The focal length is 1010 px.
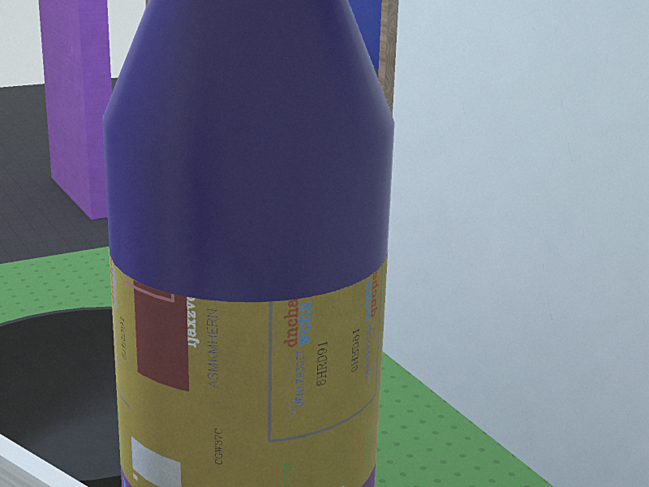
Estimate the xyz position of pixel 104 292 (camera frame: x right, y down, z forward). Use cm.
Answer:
(-13.2, 2.9, 60.3)

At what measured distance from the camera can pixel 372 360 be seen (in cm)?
27.3

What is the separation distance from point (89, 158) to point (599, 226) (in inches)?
102.72

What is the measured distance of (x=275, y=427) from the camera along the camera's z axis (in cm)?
25.7

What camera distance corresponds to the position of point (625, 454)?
23.52 inches

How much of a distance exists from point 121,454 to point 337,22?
0.137 metres

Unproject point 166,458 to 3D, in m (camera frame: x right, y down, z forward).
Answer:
(-0.042, 0.057, 0.265)

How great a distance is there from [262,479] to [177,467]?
2.3 centimetres

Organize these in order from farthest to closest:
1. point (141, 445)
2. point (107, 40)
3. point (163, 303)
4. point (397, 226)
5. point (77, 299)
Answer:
point (107, 40) → point (397, 226) → point (77, 299) → point (141, 445) → point (163, 303)

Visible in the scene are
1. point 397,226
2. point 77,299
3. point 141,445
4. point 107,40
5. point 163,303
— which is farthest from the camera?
point 107,40

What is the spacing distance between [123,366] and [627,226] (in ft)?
1.228

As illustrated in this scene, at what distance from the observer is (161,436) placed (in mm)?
264

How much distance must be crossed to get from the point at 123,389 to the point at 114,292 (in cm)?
2.7

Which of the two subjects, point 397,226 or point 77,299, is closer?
point 77,299

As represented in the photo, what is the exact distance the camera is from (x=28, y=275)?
2.044 ft

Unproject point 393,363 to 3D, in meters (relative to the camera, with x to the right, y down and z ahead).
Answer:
(0.036, 0.063, 0.531)

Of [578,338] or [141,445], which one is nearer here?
[141,445]

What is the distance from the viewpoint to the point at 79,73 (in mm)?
2961

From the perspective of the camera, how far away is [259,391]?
0.252 m

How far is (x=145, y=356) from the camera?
0.848ft

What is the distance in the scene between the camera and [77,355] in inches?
18.84

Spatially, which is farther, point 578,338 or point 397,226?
point 397,226

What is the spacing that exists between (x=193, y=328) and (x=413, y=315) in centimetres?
54.4
